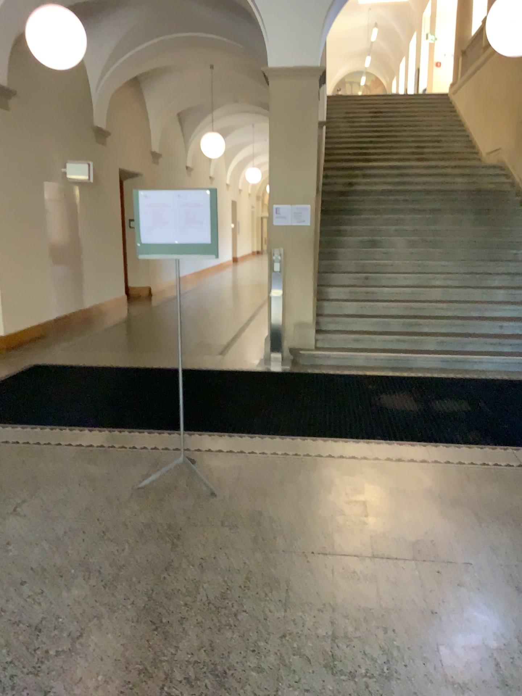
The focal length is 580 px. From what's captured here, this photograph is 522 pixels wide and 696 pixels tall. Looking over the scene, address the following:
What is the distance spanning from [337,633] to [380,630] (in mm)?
176

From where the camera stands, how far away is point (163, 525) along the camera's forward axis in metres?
3.12

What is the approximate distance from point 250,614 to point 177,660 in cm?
37

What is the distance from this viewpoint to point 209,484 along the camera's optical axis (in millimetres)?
3609

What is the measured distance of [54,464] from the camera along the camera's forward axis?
12.7ft

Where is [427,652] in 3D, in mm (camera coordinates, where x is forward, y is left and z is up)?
(2207, -633, -1184)

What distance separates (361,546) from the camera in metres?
2.92

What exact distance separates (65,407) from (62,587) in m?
2.46

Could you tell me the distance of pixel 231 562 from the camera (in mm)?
2773

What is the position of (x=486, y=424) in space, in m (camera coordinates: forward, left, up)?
(4.59, -1.79, -0.66)

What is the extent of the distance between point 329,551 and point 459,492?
106cm

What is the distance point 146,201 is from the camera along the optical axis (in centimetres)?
335

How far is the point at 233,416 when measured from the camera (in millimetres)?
4730

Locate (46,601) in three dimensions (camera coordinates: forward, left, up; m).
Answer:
(2.48, 0.91, -1.11)

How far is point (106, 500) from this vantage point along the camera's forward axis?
134 inches

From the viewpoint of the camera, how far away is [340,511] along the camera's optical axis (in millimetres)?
3277

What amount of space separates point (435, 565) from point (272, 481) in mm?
1196
